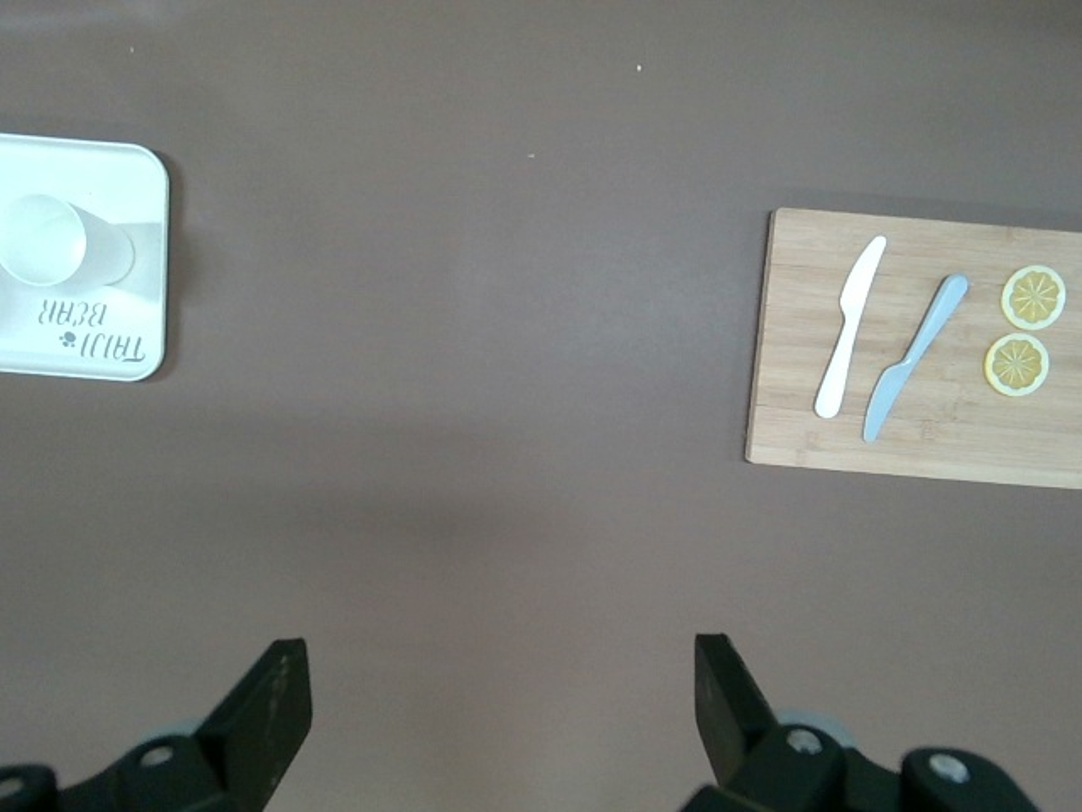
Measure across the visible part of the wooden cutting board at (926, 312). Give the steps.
True size ~ 23.6 cm
Edges: (913, 474), (934, 221)
Size in pixels = sqrt((934 - 913)**2 + (474 - 221)**2) = 254 px
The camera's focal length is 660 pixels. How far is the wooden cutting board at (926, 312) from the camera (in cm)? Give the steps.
Distance = focal length * true size / size in pixels = 660 * 23.6 / 254 = 61.3 cm
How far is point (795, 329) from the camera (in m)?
0.605
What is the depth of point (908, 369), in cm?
60.6
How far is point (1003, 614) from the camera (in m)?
0.641
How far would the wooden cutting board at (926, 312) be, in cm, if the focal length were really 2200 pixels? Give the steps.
Distance = focal length * true size / size in pixels = 2200 * 23.6 / 254 = 204.4 cm
